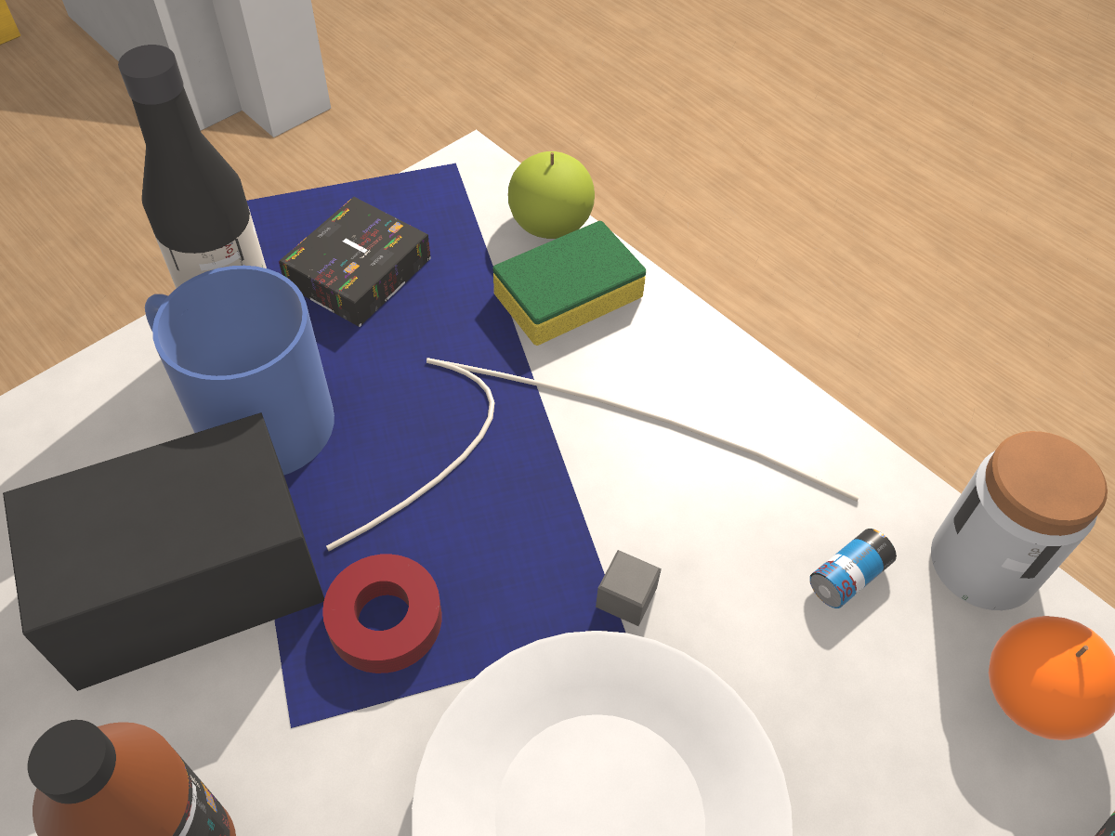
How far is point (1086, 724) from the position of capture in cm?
55.0

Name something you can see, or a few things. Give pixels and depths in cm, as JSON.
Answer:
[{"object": "bottle", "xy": [118, 785], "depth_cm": 42.8}, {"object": "box", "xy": [356, 260], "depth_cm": 75.7}]

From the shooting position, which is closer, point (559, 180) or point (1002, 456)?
point (1002, 456)

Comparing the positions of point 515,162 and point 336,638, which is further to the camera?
point 515,162

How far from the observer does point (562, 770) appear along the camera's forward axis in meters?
0.568

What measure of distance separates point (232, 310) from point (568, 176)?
0.869 feet

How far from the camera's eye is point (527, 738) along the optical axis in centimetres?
57.7

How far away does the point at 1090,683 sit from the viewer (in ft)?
1.791

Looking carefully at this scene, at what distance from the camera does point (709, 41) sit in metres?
2.047

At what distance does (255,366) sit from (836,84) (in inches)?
62.28

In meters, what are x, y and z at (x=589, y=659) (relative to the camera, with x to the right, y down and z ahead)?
(0.018, 0.139, 0.592)

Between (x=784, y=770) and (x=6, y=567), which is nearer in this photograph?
(x=784, y=770)

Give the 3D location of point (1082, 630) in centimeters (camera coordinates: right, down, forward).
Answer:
(28.7, 11.6, 56.6)

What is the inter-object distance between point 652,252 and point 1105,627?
115.8 centimetres

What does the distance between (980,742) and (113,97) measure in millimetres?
1856

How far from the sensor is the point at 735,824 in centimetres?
54.7

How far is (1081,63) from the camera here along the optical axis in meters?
2.033

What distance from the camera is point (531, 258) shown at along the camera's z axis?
759mm
